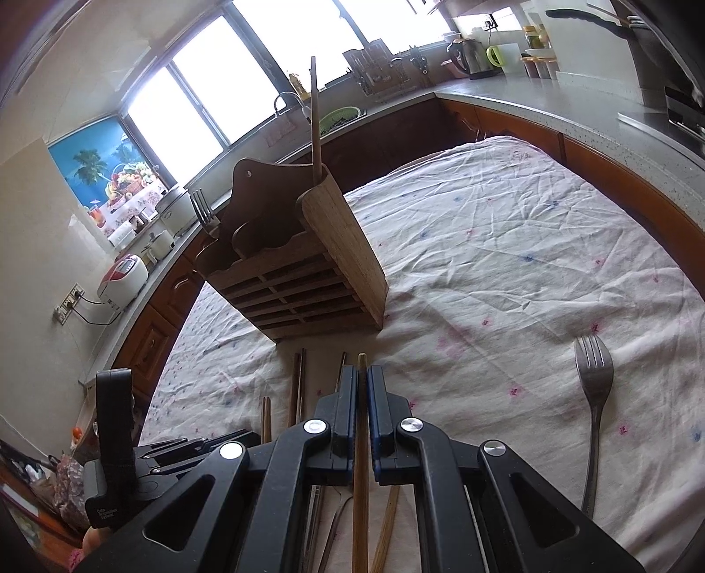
From where the picture was taken, pixel (x=495, y=377) is about 16.9 cm away.
From where the picture was taken, pixel (x=142, y=271) is about 107.2 cm away.
From where the picture was taken, pixel (x=409, y=167) is about 47.0 cm away.
From where the picture was taken, pixel (x=257, y=226) is about 21.9 cm away.
From where the picture was taken, pixel (x=522, y=238) is about 23.4 cm away.
From where the picture was taken, pixel (x=291, y=368) is about 27.2 cm away.
